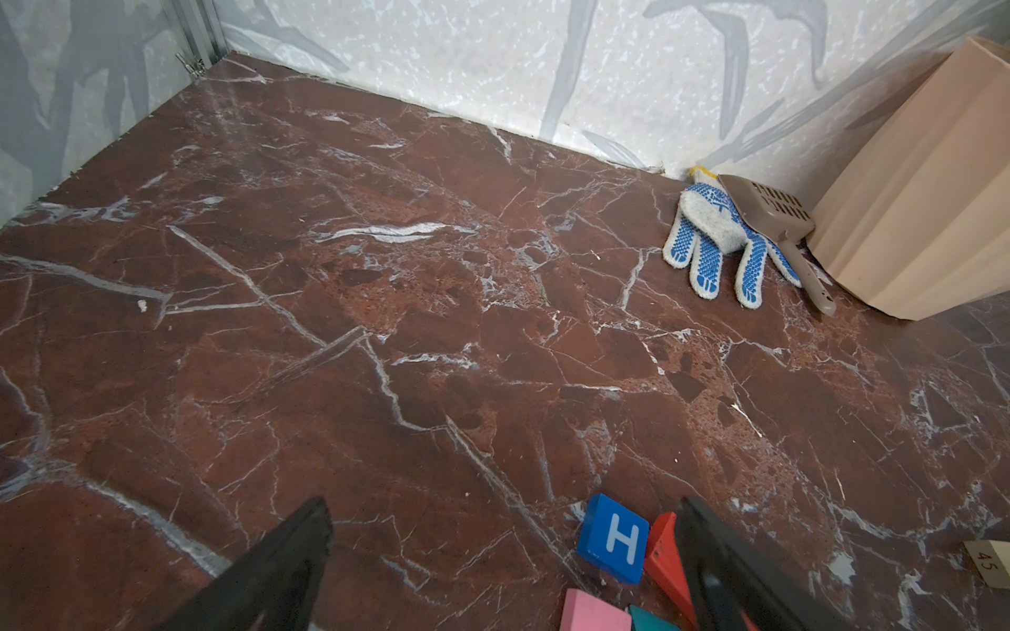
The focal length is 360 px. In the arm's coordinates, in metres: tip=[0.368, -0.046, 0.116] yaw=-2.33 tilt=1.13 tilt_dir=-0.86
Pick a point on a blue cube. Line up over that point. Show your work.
Blue cube: at (615, 531)
Spot straight below the gripper: (453, 558)
Error right in the image ≈ 0.083 m
Error up in the image ≈ 0.011 m
Image right, in the arm's axes = (cos(yaw), sin(yaw)) = (cos(-2.33), sin(-2.33)) = (-0.688, -0.725)
Image up, in the arm's axes = (-sin(yaw), cos(yaw)) = (0.725, -0.688)
Move = error right × image right + error up × image up = 0.083 × (-0.688, -0.725) + 0.011 × (0.725, -0.688) = (-0.049, -0.068) m
Goal = tip + move = (0.368, -0.046) + (-0.049, -0.068) = (0.319, -0.114) m
Length of the move = √((-0.049)² + (-0.068)²) = 0.084 m
Lined up before the move (within 0.02 m)? 0.084 ≥ 0.02, so no
